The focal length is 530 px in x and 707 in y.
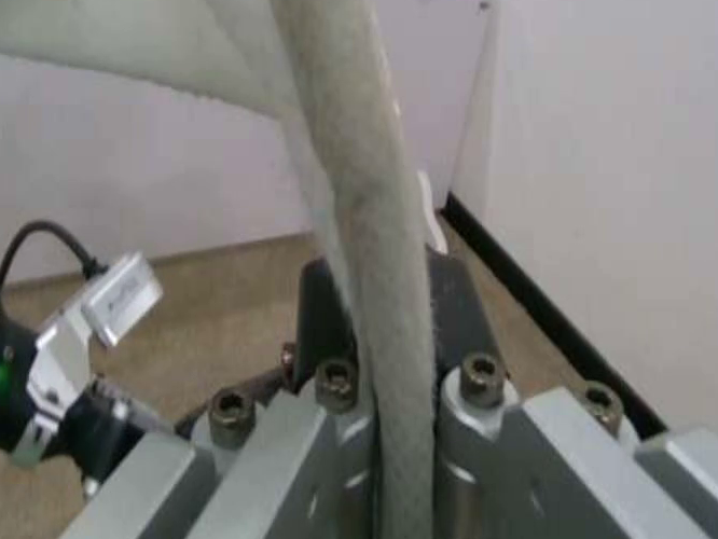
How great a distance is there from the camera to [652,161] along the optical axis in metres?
0.851

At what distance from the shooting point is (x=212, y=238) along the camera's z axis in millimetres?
985

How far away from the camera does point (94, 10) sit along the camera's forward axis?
9.2 cm

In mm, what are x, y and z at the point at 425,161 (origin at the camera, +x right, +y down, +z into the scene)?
(146, -182, 1175)

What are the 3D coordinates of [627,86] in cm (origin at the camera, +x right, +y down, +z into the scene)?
(43.3, -22.2, 86.9)

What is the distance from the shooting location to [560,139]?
3.260 ft

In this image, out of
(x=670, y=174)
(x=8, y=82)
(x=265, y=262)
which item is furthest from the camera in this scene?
(x=265, y=262)

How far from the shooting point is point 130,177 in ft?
2.810

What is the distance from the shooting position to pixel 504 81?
1.086 metres

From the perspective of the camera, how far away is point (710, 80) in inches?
30.15

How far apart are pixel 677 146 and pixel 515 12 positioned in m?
0.364

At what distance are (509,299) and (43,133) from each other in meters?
0.888

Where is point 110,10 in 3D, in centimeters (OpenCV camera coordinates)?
(-4.5, -3.5, 9.2)

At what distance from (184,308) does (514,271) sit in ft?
2.189

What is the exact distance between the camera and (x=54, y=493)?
2.168ft

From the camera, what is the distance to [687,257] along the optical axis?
0.831 metres

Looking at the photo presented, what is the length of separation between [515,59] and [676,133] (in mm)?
329

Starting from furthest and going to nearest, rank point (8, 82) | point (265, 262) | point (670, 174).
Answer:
point (265, 262), point (670, 174), point (8, 82)

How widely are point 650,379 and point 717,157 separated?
0.959ft

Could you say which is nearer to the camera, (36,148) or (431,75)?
(36,148)

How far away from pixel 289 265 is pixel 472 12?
1.759 feet

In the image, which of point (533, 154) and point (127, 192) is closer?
point (127, 192)

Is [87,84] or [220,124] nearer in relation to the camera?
[87,84]
